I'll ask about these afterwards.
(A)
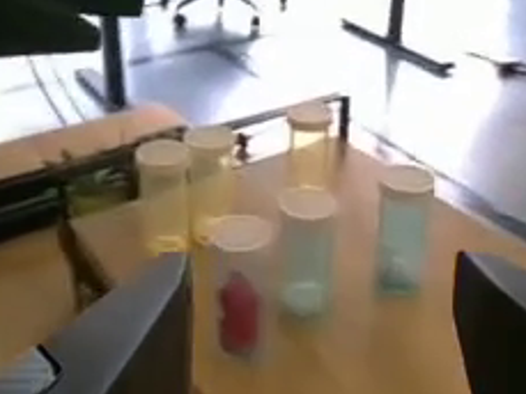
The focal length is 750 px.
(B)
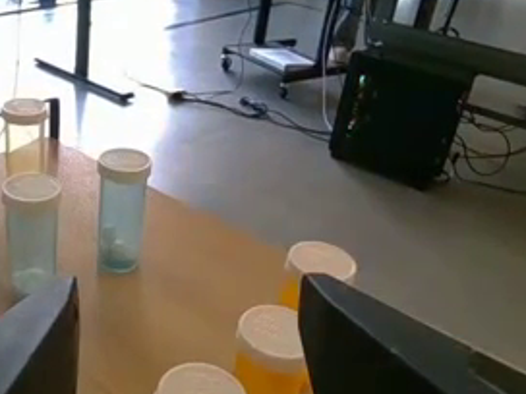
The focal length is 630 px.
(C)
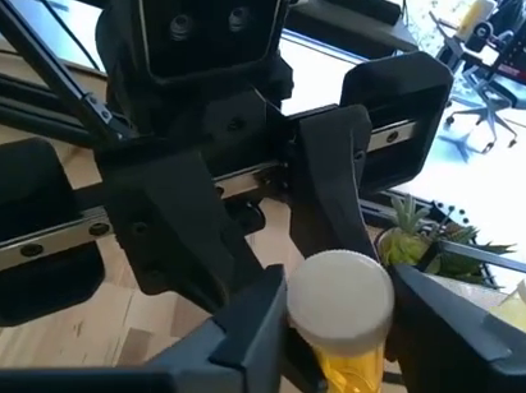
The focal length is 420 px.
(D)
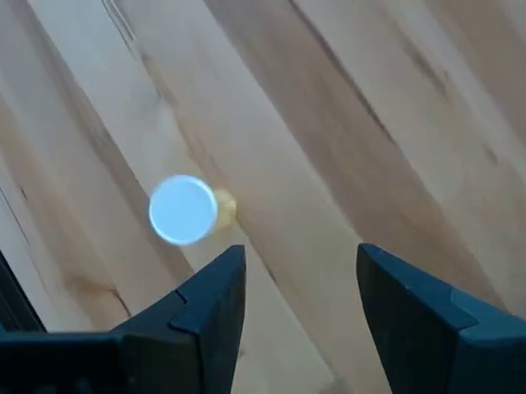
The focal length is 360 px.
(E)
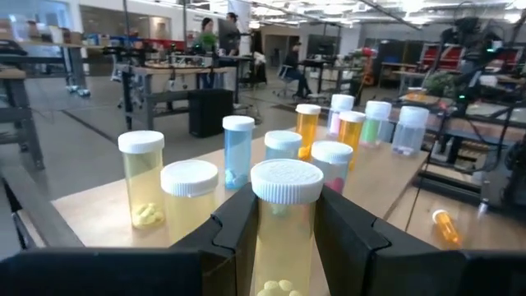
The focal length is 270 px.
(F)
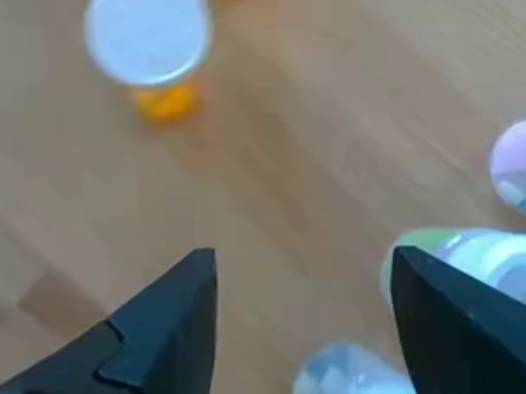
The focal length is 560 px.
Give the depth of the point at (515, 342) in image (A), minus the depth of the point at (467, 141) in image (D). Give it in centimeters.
-10.3 cm
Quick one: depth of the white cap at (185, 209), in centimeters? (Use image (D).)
14.3 cm
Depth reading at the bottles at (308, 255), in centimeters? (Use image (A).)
33.0 cm
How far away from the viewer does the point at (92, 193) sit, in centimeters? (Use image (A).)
58.5 cm
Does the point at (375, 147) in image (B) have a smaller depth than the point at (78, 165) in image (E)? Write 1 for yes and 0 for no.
0
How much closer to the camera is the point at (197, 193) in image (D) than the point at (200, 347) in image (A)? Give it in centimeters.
19.9 cm
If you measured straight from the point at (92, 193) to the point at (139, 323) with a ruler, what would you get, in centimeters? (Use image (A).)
52.0 cm
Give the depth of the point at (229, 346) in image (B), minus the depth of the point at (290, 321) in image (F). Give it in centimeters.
10.3 cm
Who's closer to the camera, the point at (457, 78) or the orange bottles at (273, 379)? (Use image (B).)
The orange bottles at (273, 379)
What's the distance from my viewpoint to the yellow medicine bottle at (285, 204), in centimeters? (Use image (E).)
8.9 cm
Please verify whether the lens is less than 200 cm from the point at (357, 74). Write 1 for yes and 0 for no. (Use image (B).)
0
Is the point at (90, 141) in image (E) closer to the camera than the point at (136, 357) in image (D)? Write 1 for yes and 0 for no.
0
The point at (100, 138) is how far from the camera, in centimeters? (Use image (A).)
80.6 cm
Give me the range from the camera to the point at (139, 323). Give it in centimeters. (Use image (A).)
8.0 cm
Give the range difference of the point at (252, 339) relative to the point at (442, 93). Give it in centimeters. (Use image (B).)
-240.9 cm
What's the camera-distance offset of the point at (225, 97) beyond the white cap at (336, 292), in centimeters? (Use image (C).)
6.5 cm
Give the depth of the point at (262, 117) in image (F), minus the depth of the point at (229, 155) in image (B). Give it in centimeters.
-257.0 cm
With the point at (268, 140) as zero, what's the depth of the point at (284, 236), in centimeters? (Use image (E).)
-9.5 cm
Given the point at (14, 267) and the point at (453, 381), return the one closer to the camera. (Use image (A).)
The point at (453, 381)
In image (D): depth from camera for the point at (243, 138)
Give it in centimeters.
20.5 cm
